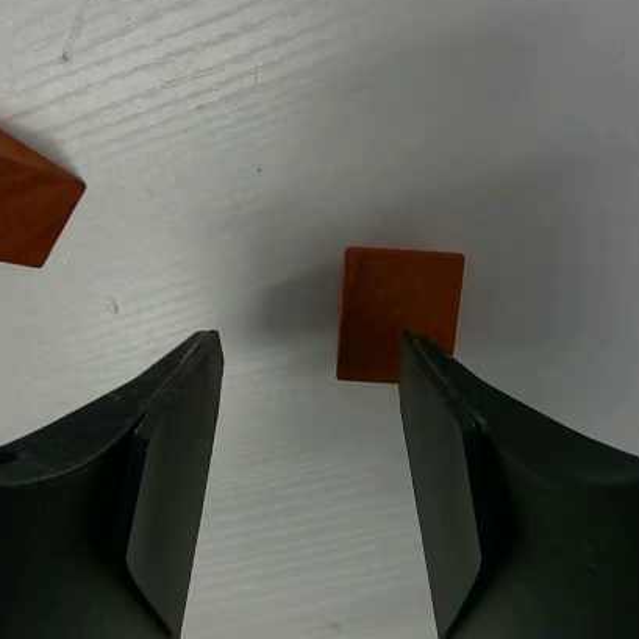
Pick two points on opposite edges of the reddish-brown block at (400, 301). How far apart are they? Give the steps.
Real span ≈ 3.3 cm
Opposite edges: (395, 382), (404, 250)
Apparent span = √((404 - 395)² + (382 - 250)²) = 132 px
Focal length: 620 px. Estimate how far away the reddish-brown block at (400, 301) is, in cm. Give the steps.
Depth = focal length × real span / apparent span = 620 × 3.3 / 132 = 15.5 cm
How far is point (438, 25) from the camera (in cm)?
15.1
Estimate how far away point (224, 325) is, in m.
0.175
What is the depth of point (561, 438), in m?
0.082
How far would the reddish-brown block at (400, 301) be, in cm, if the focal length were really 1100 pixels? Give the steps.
Depth = focal length × real span / apparent span = 1100 × 3.3 / 132 = 27.5 cm
